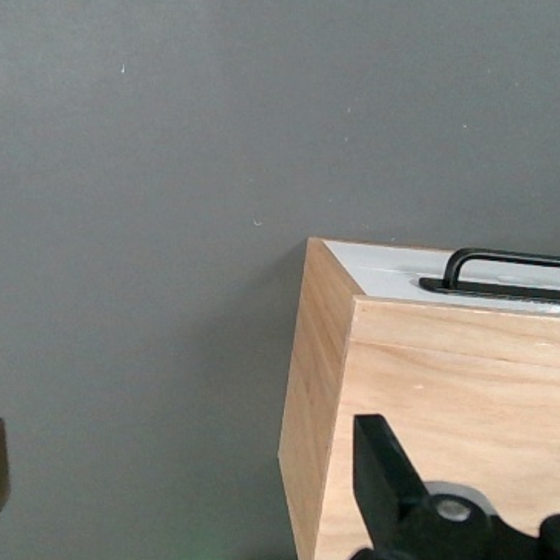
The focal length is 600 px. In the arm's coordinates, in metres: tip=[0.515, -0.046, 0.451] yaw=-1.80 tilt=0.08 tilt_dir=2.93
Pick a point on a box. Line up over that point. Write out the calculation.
Box: at (550, 407)
Where the gripper would land: (209, 216)
Offset right in the picture ≈ 0.251 m
Offset up in the picture ≈ -0.119 m
Picture right, in the arm's axes = (cos(yaw), sin(yaw)) = (cos(-1.80), sin(-1.80)) = (-0.227, -0.974)
Picture up, in the arm's axes = (-sin(yaw), cos(yaw)) = (0.974, -0.227)
Move = offset right × picture right + offset up × picture up = 0.251 × (-0.227, -0.974) + (-0.119) × (0.974, -0.227) = (-0.173, -0.217) m
Goal = tip + move = (0.515, -0.046) + (-0.173, -0.217) = (0.342, -0.263) m
Distance to move = √((-0.173)² + (-0.217)²) = 0.278 m
Already lined up (within 0.02 m)? 0.278 ≥ 0.02, so no
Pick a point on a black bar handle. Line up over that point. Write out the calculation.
Black bar handle: at (519, 258)
Where the gripper would land: (209, 216)
Offset right in the picture ≈ 0.243 m
Offset up in the picture ≈ -0.016 m
Picture right, in the arm's axes = (cos(yaw), sin(yaw)) = (cos(-1.80), sin(-1.80)) = (-0.227, -0.974)
Picture up, in the arm's axes = (-sin(yaw), cos(yaw)) = (0.974, -0.227)
Move = offset right × picture right + offset up × picture up = 0.243 × (-0.227, -0.974) + (-0.016) × (0.974, -0.227) = (-0.071, -0.233) m
Goal = tip + move = (0.515, -0.046) + (-0.071, -0.233) = (0.444, -0.279) m
Distance to move = √((-0.071)² + (-0.233)²) = 0.244 m
Already lined up (within 0.02 m)? 0.244 ≥ 0.02, so no
